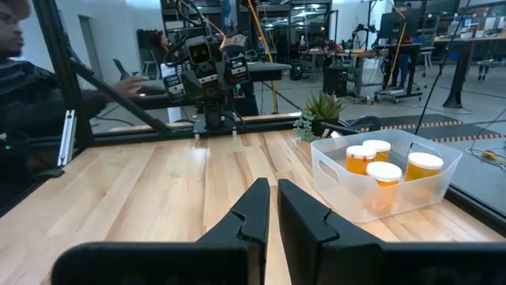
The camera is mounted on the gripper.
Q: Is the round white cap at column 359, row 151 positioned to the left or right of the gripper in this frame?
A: Right.
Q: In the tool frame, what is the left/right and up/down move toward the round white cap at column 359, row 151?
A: Right by 16.5 centimetres, down by 10.6 centimetres.
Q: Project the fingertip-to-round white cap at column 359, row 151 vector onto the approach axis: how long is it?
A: 29.8 centimetres.
